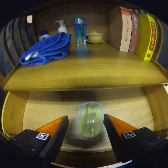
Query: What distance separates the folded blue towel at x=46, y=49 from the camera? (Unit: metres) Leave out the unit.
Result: 0.193
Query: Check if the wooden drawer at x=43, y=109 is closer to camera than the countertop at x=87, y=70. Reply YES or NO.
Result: NO
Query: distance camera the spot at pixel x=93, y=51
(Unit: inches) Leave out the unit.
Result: 10.2
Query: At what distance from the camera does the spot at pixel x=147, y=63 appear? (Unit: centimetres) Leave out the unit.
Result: 19.7
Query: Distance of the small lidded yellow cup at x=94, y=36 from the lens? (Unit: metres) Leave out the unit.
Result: 0.287
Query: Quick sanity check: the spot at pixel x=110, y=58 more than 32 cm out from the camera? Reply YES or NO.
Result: NO
